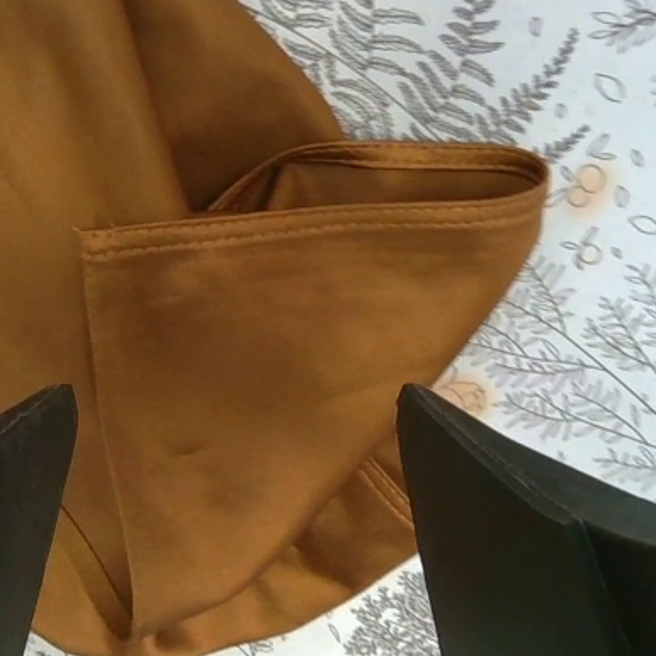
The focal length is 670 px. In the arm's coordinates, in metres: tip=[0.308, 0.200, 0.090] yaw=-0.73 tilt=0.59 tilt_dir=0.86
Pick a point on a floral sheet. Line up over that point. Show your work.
Floral sheet: pixel (604, 34)
Spot straight below the gripper: (238, 347)
Gap right in the picture ≈ 0.106 m
Gap up in the picture ≈ 0.085 m
Picture right, in the arm's axes = (cos(yaw), sin(yaw)) = (cos(-0.73), sin(-0.73)) = (0.745, -0.667)
Picture up, in the arm's axes = (-sin(yaw), cos(yaw)) = (0.667, 0.745)
Move = gap right × picture right + gap up × picture up = 0.106 × (0.745, -0.667) + 0.085 × (0.667, 0.745) = (0.136, -0.007) m
Goal = tip + move = (0.308, 0.200) + (0.136, -0.007) = (0.444, 0.193) m
Length of the move = √(0.136² + (-0.007)²) = 0.136 m
Lined up already (within 0.02 m)? 0.136 ≥ 0.02, so no
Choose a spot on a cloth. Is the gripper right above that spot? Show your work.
Cloth: pixel (11, 158)
Spot straight below the gripper: (238, 347)
Gap right in the picture ≈ -0.058 m
Gap up in the picture ≈ 0.051 m
Picture right, in the arm's axes = (cos(yaw), sin(yaw)) = (cos(-0.73), sin(-0.73)) = (0.745, -0.667)
Picture up, in the arm's axes = (-sin(yaw), cos(yaw)) = (0.667, 0.745)
Move = gap right × picture right + gap up × picture up = -0.058 × (0.745, -0.667) + 0.051 × (0.667, 0.745) = (-0.009, 0.077) m
Goal = tip + move = (0.308, 0.200) + (-0.009, 0.077) = (0.299, 0.277) m
Length of the move = √((-0.009)² + 0.077²) = 0.078 m
Lined up (within 0.02 m)? 0.078 ≥ 0.02, so no
